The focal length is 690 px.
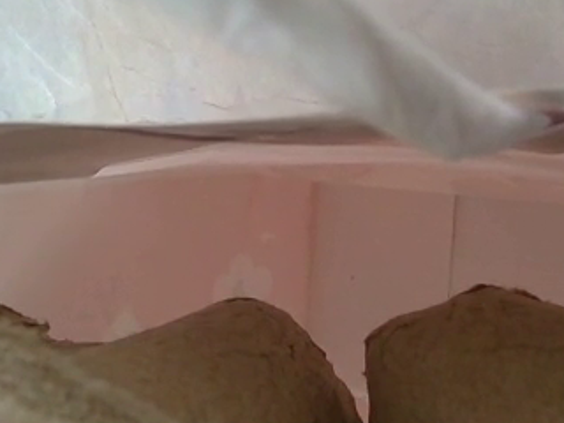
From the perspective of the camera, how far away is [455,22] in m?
0.294

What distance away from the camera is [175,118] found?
14.28 inches

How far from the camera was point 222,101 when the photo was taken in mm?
349

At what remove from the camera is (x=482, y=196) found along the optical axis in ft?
0.958

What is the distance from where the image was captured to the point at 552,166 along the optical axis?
27.3 centimetres

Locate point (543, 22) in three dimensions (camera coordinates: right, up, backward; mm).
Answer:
(110, 79, -278)

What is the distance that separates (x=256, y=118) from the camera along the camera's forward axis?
13.32 inches

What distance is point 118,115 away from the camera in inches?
14.83

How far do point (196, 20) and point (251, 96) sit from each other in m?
0.048

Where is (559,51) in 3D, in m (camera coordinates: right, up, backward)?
(0.116, 0.067, -0.277)

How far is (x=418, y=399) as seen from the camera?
0.274 feet

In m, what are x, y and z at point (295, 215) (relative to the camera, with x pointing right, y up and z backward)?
(0.007, -0.002, -0.342)

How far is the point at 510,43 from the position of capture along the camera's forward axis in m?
0.285
